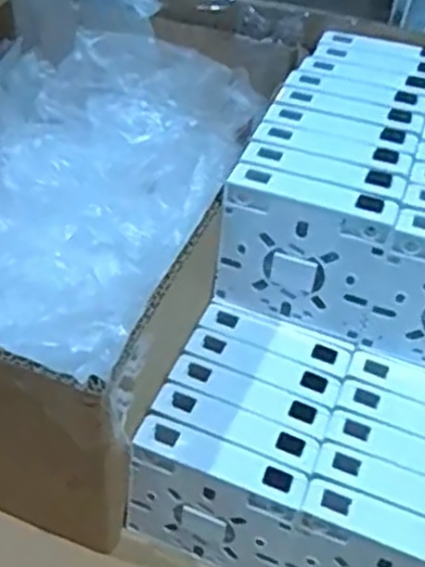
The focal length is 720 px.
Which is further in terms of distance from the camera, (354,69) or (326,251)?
(354,69)

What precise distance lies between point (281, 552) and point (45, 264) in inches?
7.40

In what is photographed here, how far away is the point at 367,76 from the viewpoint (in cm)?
45.2

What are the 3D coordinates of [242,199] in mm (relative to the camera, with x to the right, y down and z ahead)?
(16, -44, 377)

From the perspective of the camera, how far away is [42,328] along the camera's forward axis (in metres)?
0.347

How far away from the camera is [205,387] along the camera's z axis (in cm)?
38.7

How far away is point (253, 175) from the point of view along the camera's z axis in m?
0.378

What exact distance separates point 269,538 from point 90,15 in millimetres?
380

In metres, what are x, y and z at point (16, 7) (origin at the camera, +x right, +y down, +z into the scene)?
(-0.148, -0.208, 0.528)

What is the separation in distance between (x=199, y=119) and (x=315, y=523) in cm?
26.1

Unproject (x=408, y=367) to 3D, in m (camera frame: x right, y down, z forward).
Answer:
(0.107, 0.046, 0.409)

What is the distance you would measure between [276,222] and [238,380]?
3.41 inches

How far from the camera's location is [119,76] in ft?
1.760

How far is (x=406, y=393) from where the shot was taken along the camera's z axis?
39.8cm

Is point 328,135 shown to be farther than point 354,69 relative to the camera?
No

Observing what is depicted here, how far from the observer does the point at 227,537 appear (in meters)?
0.383

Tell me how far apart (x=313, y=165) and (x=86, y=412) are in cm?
17.7

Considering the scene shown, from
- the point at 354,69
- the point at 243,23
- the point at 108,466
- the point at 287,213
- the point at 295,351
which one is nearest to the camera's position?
the point at 108,466

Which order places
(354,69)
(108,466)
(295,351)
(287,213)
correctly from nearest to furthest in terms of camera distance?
(108,466)
(287,213)
(295,351)
(354,69)

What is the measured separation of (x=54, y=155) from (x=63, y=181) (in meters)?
0.021

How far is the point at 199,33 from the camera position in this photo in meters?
0.523

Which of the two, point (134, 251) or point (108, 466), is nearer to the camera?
point (108, 466)

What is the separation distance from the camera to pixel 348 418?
38.3cm
